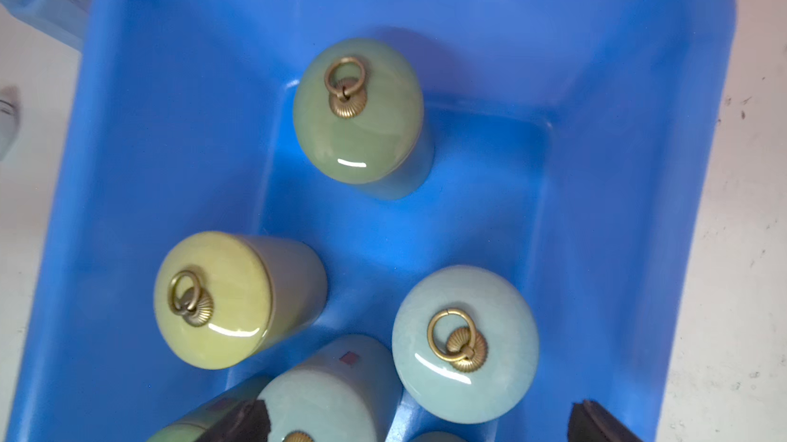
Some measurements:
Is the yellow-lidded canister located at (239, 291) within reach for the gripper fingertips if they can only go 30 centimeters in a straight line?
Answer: Yes.
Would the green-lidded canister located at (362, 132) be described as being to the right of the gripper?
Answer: No.
